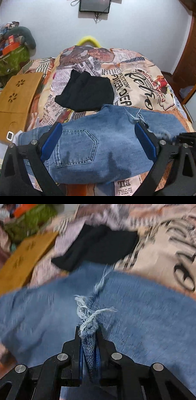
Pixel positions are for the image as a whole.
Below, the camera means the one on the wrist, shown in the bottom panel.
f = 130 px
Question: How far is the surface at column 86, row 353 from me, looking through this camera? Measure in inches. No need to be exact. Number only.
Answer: 4

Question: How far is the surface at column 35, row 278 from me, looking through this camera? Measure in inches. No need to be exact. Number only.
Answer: 16

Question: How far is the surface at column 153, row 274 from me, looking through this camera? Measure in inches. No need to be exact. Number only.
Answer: 9

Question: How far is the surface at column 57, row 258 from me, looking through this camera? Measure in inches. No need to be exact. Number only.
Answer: 17

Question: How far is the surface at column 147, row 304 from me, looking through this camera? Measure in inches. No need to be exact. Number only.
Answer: 6

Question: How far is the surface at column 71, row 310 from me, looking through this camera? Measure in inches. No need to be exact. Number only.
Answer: 9

